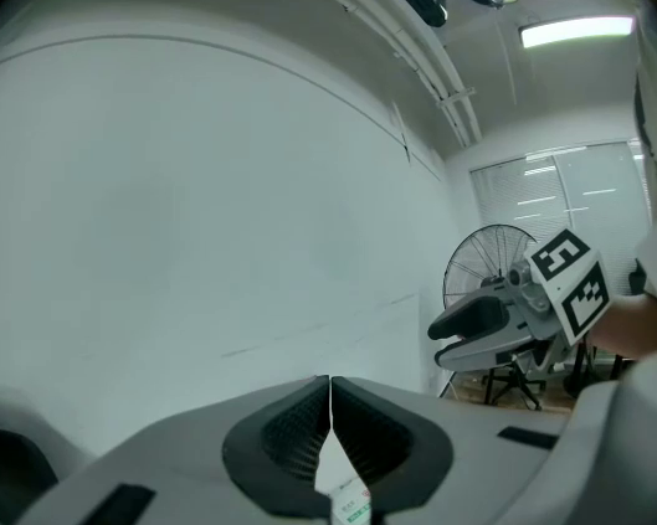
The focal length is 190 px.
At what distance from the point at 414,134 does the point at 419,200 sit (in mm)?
856

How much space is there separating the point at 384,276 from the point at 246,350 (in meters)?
0.649

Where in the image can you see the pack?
(349,514)

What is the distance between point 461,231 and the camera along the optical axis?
6.768 feet

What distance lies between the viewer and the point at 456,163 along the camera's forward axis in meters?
2.044

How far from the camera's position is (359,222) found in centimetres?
78.2

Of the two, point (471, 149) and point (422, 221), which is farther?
point (471, 149)

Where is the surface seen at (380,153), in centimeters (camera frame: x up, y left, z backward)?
(64.9, -30.3, -101.8)

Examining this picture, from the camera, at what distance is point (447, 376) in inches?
54.85

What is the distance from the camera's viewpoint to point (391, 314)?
847mm

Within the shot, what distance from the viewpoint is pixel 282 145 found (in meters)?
0.590

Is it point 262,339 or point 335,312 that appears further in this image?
point 335,312

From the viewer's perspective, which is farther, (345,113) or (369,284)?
(345,113)

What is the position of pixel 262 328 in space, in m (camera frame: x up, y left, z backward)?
(-0.172, 0.175, -0.460)

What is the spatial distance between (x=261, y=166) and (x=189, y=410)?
684 millimetres

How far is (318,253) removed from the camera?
61.8 centimetres

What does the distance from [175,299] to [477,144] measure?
10.143 ft

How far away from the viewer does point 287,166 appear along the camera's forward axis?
59.0 cm
